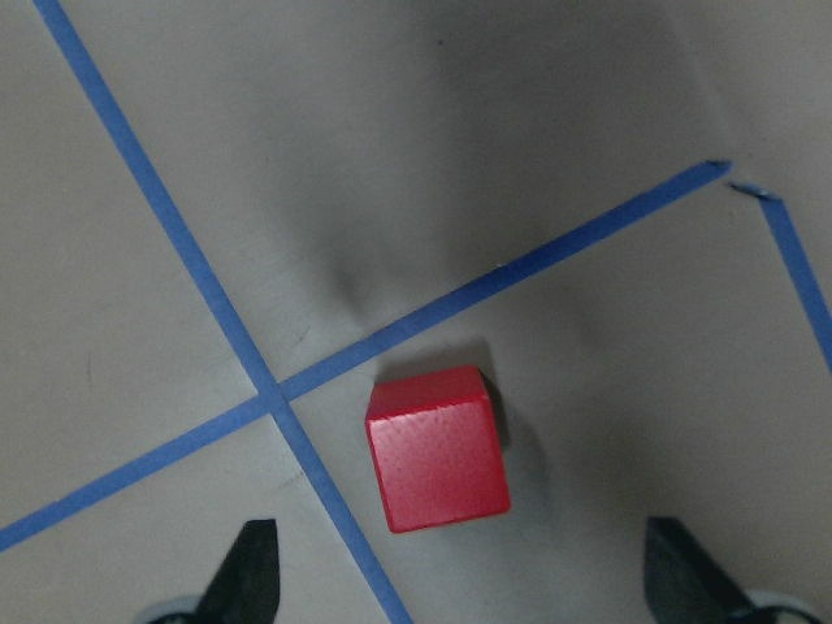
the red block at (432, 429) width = 5 centimeters
